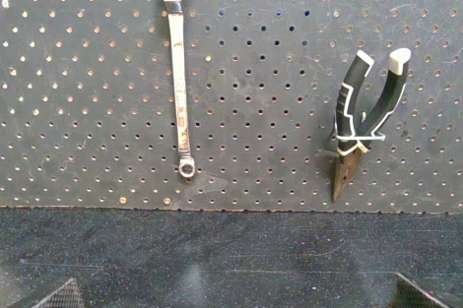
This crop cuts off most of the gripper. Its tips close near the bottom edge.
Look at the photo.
**Question:** Check whether the end effector's approach axis comes within 5 centimetres of the long silver wrench located at (x=178, y=82). Write 1 for yes and 0 for no.
**Answer:** 0

**Question:** Does the end effector need a leftward or rightward shift to align with the pegboard located at (x=47, y=104)?
**Answer:** left

**Question:** Determine the axial distance between the fingertips and the pegboard located at (x=47, y=104). I need it in cm. No need to be exact.
**Answer:** 25 centimetres

**Question:** Given the gripper's current pointing direction, how far ahead of the fingertips is the long silver wrench located at (x=178, y=82)? I need it in cm. No need to be exact.
**Answer:** 25 centimetres

